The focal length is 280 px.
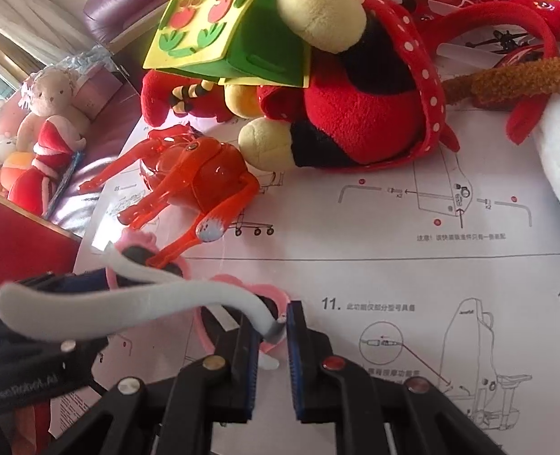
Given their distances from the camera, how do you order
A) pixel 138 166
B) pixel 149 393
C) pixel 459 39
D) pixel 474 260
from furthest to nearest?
pixel 138 166, pixel 459 39, pixel 474 260, pixel 149 393

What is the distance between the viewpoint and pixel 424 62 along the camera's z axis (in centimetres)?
9.3

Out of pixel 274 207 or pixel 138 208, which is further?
pixel 274 207

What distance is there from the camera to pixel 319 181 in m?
0.17

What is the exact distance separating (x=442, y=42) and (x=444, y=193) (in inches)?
5.51

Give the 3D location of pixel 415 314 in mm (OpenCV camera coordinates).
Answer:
(65, 41, 115)

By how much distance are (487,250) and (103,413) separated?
0.553 feet

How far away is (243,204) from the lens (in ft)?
0.50

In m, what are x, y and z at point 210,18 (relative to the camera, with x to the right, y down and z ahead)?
(-0.032, -0.099, 0.100)

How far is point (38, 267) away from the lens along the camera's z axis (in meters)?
0.24

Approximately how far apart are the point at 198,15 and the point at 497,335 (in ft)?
0.71

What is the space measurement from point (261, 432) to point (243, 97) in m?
0.21

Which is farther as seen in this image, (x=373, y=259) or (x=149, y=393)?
(x=373, y=259)

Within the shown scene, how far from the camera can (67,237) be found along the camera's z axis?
27.5 centimetres

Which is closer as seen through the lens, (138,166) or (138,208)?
(138,208)

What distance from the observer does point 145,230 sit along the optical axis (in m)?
0.23

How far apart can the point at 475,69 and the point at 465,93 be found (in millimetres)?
41

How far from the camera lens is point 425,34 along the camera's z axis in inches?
6.27

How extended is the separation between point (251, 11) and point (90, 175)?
1.447 feet

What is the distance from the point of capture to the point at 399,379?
0.10 metres

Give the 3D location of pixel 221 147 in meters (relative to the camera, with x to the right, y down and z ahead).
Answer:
(-0.035, -0.049, 0.160)

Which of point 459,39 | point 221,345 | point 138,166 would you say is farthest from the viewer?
point 138,166

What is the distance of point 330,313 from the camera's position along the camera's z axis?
0.13m
